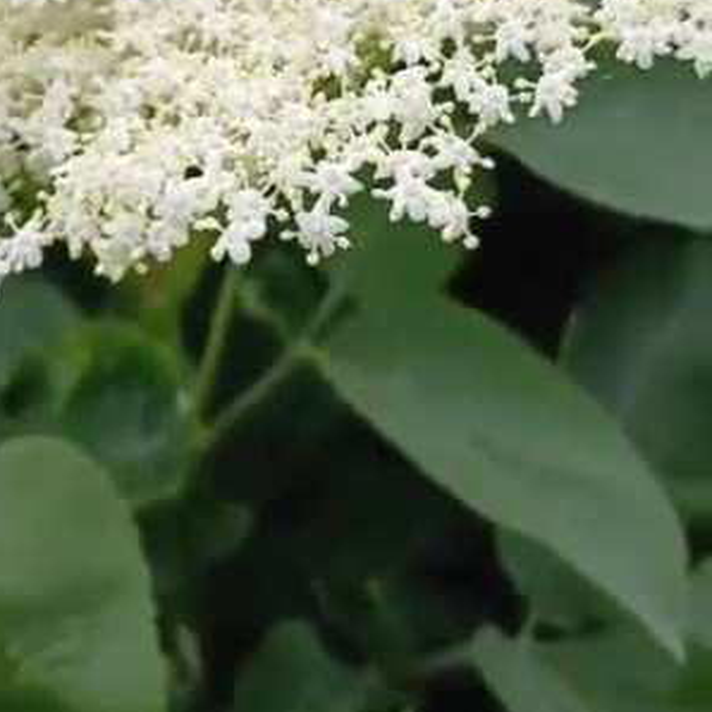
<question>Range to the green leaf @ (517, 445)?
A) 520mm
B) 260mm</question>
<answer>A</answer>
